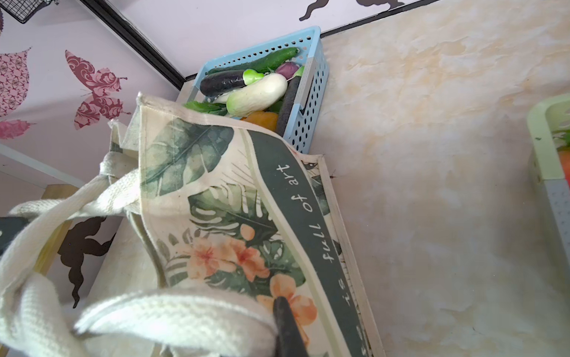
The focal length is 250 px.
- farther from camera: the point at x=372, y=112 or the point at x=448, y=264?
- The point at x=372, y=112.
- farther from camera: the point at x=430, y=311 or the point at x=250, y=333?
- The point at x=430, y=311.
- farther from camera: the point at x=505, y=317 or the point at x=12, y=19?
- The point at x=12, y=19.
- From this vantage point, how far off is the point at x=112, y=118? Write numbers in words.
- Sixty-four centimetres.
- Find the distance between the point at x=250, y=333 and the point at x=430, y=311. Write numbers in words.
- Twenty-five centimetres.
